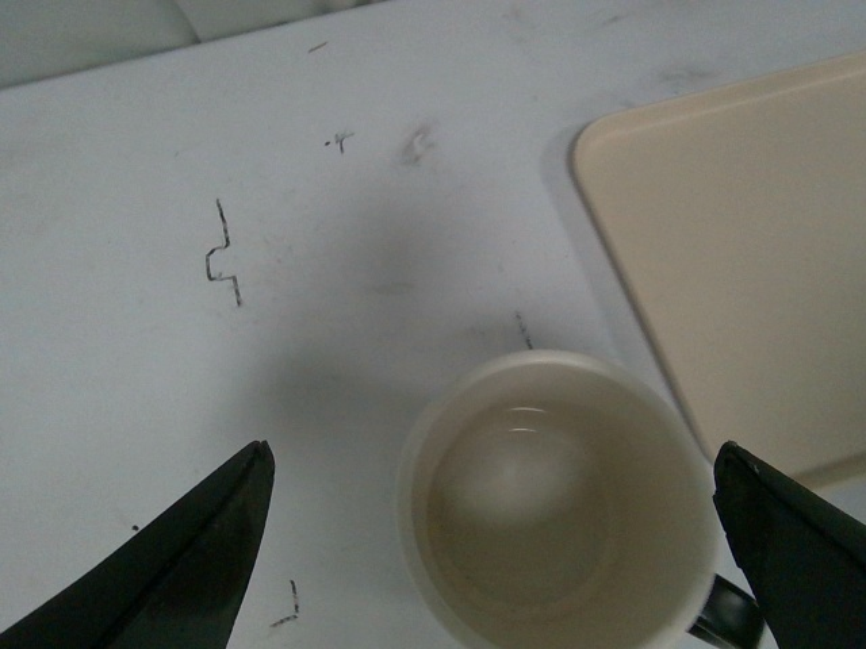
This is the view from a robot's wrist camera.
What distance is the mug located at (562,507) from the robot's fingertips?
0.152 m
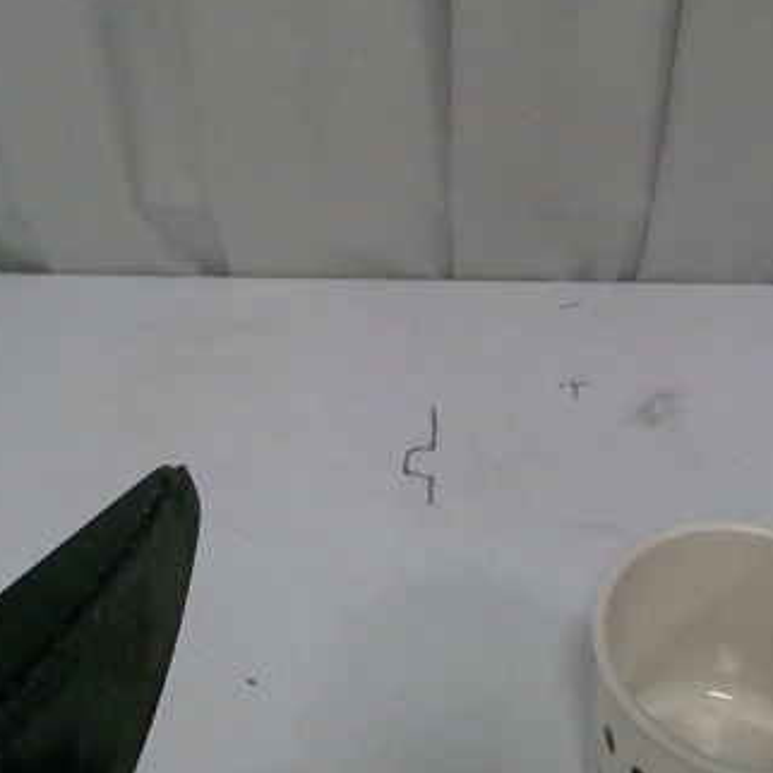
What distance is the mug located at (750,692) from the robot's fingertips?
0.308 m
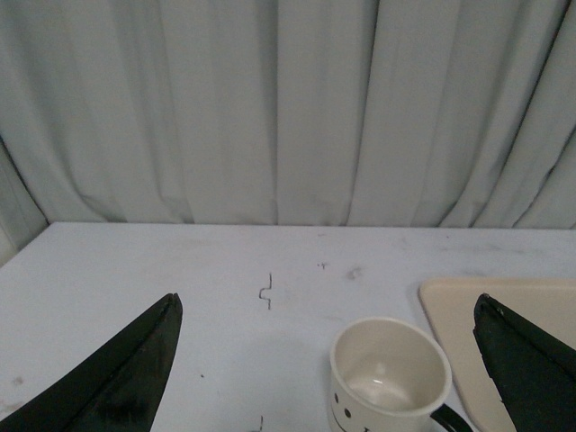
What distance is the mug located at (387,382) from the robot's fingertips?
0.310 m
